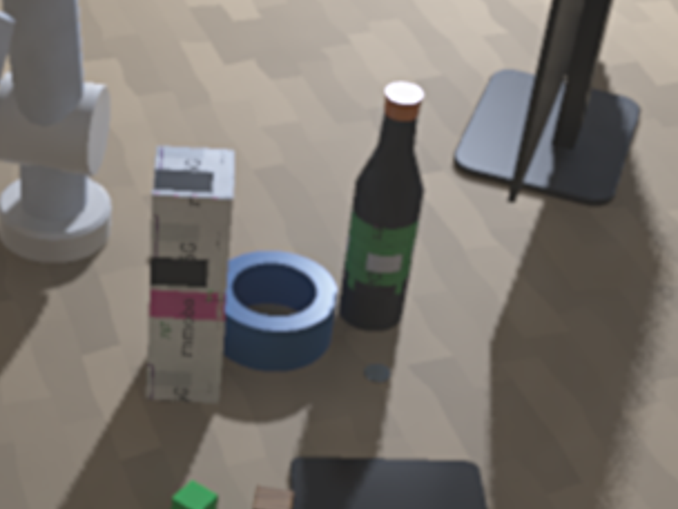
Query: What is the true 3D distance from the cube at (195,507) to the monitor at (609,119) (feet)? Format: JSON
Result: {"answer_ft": 2.5}
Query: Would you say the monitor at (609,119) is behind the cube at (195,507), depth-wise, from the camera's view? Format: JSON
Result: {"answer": true}
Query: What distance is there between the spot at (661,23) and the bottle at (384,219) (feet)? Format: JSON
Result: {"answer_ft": 2.4}
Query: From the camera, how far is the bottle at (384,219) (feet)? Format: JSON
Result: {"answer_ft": 4.1}
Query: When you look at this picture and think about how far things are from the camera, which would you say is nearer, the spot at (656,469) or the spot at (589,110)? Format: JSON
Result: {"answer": "spot at (656,469)"}
